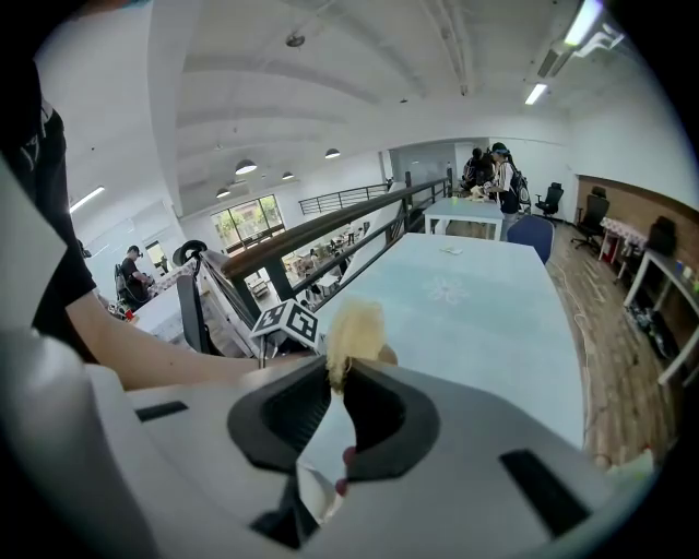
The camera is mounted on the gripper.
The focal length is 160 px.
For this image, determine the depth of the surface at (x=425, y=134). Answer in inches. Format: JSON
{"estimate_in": 142.8}
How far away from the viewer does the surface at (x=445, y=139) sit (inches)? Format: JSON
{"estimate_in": 136.3}
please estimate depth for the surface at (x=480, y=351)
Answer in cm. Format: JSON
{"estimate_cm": 30.6}
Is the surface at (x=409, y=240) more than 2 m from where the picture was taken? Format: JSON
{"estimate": false}
